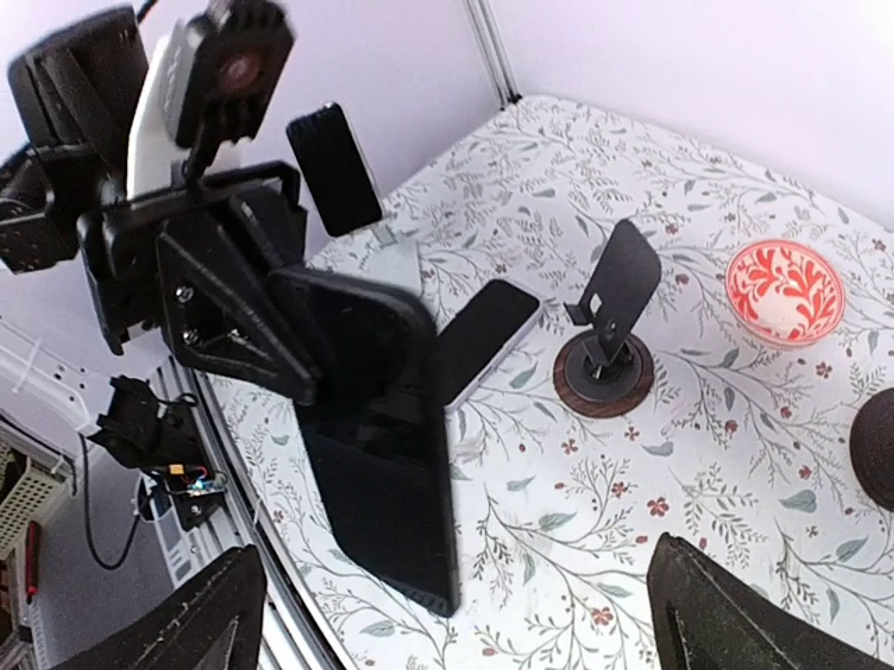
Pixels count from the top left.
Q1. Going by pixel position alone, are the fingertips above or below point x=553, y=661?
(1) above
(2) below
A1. 1

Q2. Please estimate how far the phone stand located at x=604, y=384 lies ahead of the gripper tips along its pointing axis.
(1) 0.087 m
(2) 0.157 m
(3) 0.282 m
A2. 3

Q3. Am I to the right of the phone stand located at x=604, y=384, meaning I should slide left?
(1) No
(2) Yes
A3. 1

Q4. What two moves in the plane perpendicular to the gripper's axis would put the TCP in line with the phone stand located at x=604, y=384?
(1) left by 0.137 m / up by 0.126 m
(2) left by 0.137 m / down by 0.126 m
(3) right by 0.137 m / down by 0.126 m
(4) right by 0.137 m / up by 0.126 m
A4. 3

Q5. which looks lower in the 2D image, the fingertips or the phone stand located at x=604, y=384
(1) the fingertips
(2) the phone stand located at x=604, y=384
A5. 1

